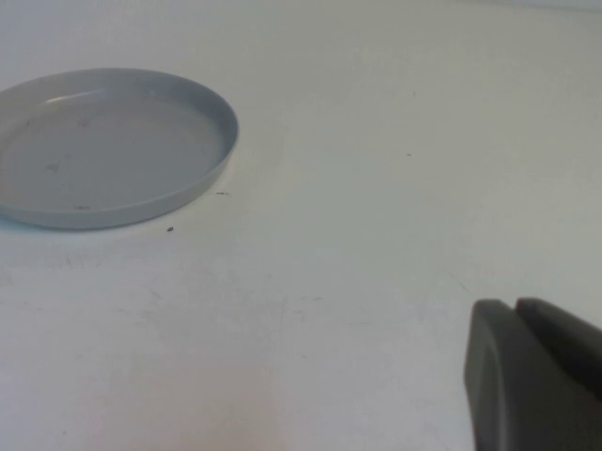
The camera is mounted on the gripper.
The point at (x=562, y=293) is how far from the table at (x=376, y=188)? No need to be exact.
13 cm
which is deeper the point at (x=568, y=433) or the table at (x=376, y=188)
the table at (x=376, y=188)
The point at (x=67, y=179) is it farther from camera than the point at (x=562, y=293)?
yes
Quick check: how far is the point at (x=299, y=394) from the point at (x=419, y=377)? No need to be exact.
6 cm
Tell me the distance from the camera to the point at (x=419, y=377). No need to be exact.
27 cm
farther from camera: the point at (x=299, y=394) or the point at (x=48, y=188)?
the point at (x=48, y=188)
